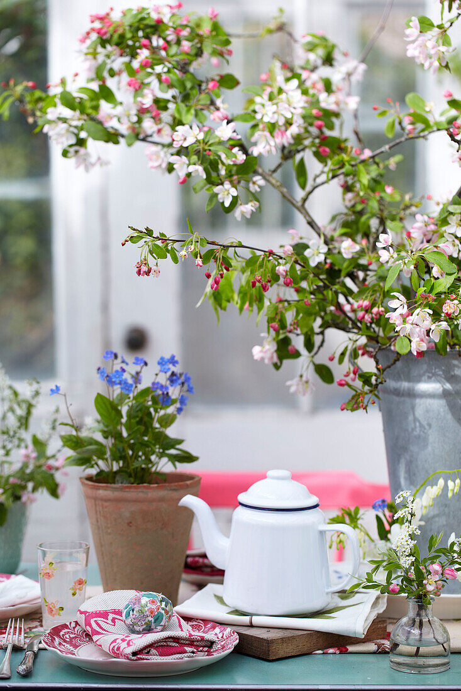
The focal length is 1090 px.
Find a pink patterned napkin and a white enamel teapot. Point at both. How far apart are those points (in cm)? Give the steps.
Pink patterned napkin: at (139, 644), depth ≈ 119.9 cm
White enamel teapot: at (275, 548), depth ≈ 129.3 cm
Gap across the image ≈ 17.6 cm
Depth gap = 129.3 − 119.9 = 9.4 cm
Straight-line distance = √(gap across the image² + depth gap²) = √(17.6² + 9.4²) = 20.0 cm
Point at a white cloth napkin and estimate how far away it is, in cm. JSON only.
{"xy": [326, 620], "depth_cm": 129.3}
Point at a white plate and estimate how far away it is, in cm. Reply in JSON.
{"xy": [114, 666], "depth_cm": 119.3}
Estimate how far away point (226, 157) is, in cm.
139.6
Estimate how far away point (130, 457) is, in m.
1.475
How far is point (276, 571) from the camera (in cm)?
129.3
